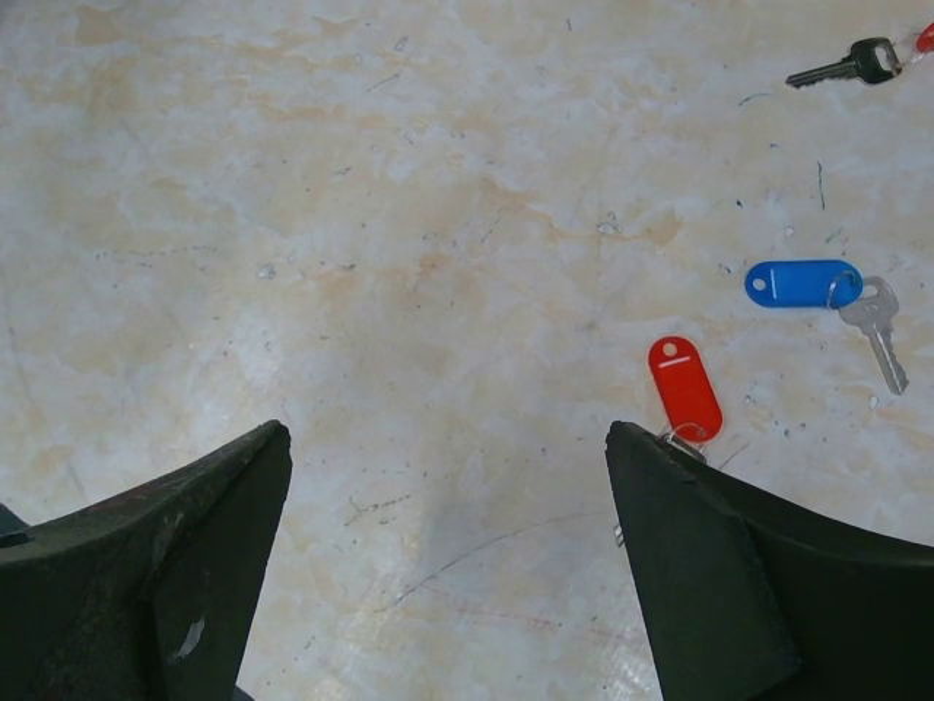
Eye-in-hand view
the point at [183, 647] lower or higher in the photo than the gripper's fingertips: lower
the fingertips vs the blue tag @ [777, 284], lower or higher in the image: lower
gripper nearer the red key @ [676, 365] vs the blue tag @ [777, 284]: red key
